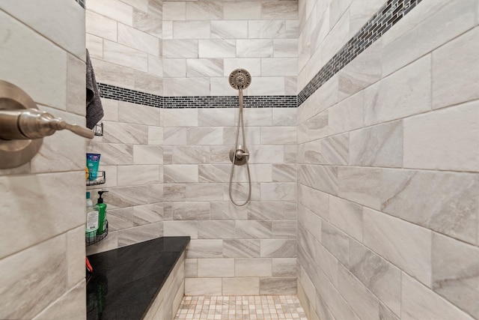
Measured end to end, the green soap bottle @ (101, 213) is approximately 25.7 cm.
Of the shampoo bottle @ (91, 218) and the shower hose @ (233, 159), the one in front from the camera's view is the shampoo bottle.
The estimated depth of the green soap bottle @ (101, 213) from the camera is 162.6 cm.
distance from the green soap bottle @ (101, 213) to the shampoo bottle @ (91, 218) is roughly 10.0 cm
